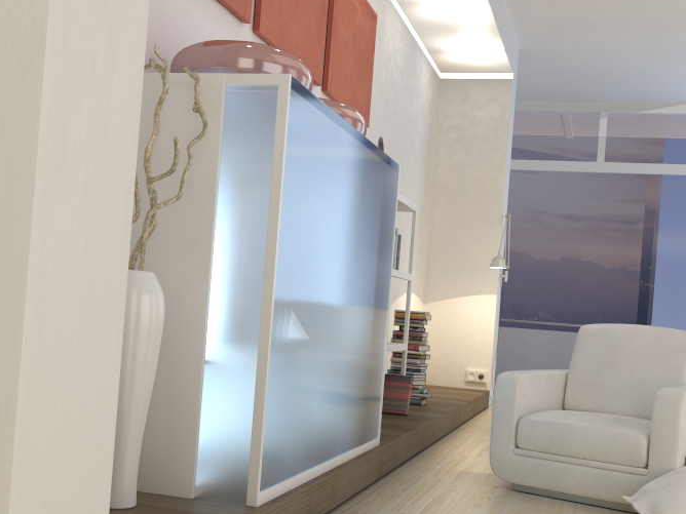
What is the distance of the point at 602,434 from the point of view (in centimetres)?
412

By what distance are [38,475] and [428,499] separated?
103 inches

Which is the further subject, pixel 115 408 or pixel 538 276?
pixel 538 276

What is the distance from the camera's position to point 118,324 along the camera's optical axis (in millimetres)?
1945

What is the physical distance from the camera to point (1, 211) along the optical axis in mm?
1660

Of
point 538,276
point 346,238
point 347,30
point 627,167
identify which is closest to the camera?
point 346,238

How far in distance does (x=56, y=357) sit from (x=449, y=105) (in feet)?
25.0

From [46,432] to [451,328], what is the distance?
7.31m

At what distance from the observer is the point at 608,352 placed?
4772mm

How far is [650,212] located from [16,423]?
18.0 m

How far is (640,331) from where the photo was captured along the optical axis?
4.74 m

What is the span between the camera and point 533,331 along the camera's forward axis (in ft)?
40.1

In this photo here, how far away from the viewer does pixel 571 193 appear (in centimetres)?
1698

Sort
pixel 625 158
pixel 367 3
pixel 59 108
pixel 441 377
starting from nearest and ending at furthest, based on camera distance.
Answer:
pixel 59 108 < pixel 367 3 < pixel 441 377 < pixel 625 158

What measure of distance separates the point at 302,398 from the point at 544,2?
5.65 m

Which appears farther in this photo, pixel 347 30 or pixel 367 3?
pixel 367 3

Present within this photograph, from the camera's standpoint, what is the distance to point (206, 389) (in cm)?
296

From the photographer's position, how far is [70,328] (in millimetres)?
1770

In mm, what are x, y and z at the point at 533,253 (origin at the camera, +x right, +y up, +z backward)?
(3482, 54, -16608)

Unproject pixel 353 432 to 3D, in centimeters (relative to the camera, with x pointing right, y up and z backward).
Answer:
(5, -78, -399)

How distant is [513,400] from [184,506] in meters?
2.06

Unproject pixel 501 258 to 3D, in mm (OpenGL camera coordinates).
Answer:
(1417, -10, -8119)

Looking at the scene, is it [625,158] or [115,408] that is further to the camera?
[625,158]
